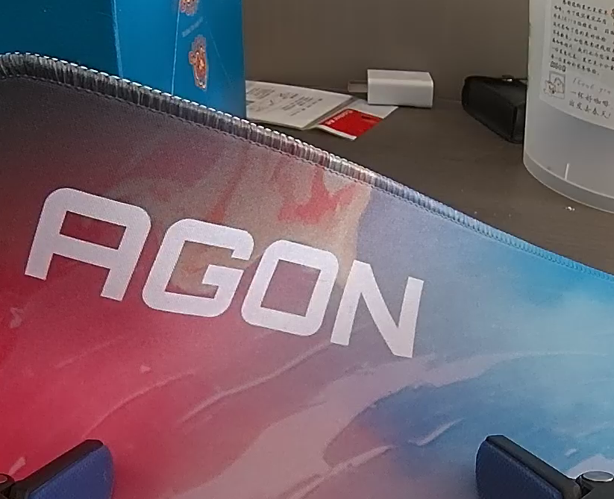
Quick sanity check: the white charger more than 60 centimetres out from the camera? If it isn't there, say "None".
No

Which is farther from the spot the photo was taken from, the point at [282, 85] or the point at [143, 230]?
The point at [282, 85]

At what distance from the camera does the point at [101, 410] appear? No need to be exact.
16 centimetres

